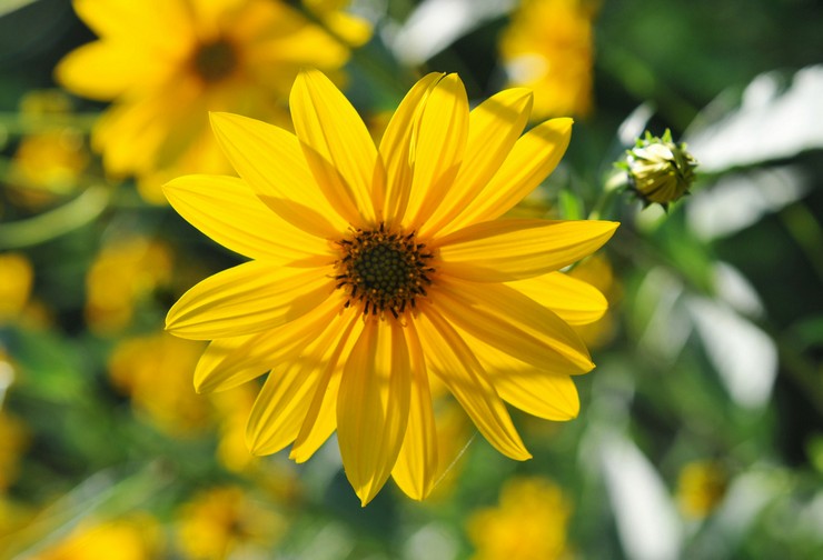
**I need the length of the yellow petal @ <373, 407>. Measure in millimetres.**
Approx. 32 mm

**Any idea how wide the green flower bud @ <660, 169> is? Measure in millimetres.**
Approx. 12 mm

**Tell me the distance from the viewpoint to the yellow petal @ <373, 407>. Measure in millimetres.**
Approx. 225 mm

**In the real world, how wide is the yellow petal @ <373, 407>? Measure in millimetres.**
Approx. 12 mm

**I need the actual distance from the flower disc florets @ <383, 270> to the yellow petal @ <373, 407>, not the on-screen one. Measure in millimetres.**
Approx. 28 mm

